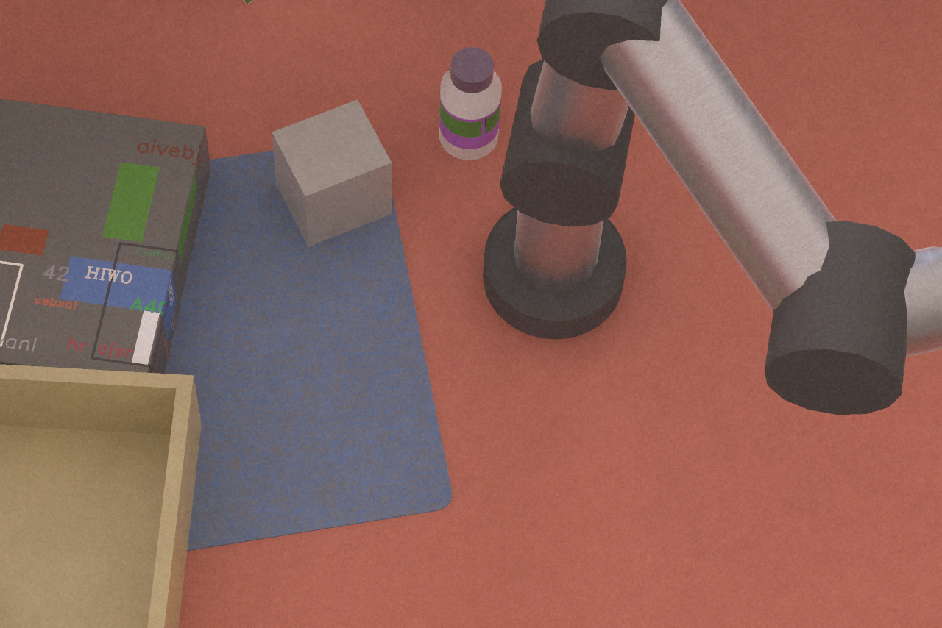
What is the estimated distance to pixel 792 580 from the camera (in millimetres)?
1608

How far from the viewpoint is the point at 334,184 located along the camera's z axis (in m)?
1.660

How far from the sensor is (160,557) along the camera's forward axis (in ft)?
4.990

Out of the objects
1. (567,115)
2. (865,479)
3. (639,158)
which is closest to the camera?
(567,115)

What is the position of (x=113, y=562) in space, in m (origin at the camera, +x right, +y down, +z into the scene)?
(-0.235, 0.164, 1.595)

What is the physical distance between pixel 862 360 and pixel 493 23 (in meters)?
0.595

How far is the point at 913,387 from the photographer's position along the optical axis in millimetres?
1679

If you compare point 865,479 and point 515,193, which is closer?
point 515,193

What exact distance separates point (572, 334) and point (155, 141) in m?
0.319

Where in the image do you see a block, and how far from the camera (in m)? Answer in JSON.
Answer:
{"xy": [333, 173], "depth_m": 1.665}

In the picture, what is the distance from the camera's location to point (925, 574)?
161.3cm

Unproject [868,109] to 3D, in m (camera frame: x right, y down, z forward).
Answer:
(0.293, -0.151, 1.787)

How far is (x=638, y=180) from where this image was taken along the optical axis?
175.2 centimetres

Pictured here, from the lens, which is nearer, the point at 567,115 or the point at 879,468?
the point at 567,115

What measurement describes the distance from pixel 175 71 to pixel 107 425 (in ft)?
0.977

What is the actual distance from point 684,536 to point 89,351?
0.415 metres

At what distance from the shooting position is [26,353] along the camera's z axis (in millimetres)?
1604

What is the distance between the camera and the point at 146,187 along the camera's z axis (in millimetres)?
1667
